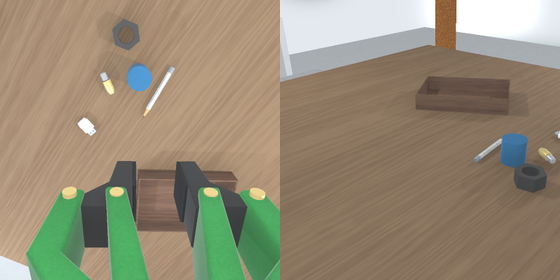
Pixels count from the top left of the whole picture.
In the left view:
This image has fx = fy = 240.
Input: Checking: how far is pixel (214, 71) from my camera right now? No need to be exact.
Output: 0.41 m
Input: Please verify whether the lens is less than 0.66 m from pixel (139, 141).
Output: yes
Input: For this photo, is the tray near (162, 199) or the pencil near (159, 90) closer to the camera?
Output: the pencil
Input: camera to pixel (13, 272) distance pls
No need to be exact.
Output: 1.81 m
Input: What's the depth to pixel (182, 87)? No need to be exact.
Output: 0.41 m
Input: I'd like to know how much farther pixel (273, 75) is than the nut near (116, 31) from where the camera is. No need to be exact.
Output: 0.06 m
